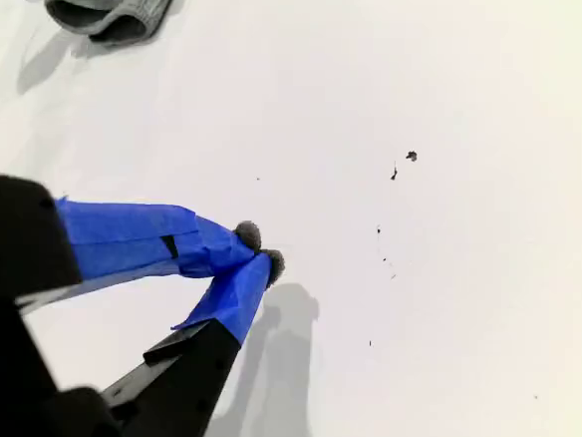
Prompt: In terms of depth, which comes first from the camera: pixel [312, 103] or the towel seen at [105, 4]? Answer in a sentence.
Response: Looking at pixel [312, 103] and the towel seen at [105, 4], what sits nearer the lens is pixel [312, 103].

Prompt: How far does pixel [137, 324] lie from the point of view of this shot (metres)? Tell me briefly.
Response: The camera sees pixel [137, 324] at a depth of 0.197 metres.

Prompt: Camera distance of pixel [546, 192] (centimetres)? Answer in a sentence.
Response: From the viewpoint of this photo, pixel [546, 192] is 12.7 centimetres away.

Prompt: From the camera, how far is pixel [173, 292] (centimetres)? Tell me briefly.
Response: Pixel [173, 292] is at a depth of 19.2 centimetres.

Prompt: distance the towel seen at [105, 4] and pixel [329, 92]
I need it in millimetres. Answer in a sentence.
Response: A straight line from the towel seen at [105, 4] to pixel [329, 92] would be 190 millimetres long.

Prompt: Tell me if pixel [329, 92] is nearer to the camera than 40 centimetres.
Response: Yes

